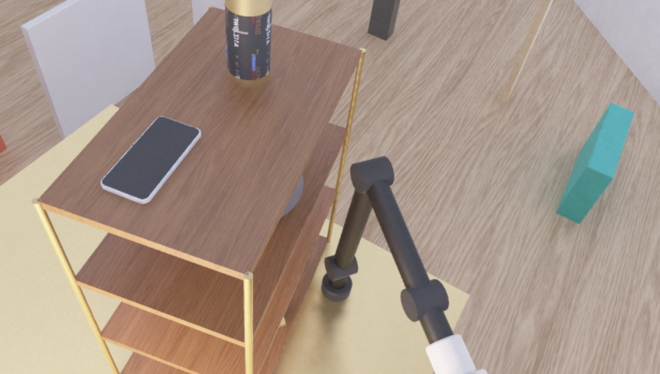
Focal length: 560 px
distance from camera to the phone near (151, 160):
30.5 inches.
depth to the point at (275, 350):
48.6 inches.
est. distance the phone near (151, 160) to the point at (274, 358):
24.3 inches.
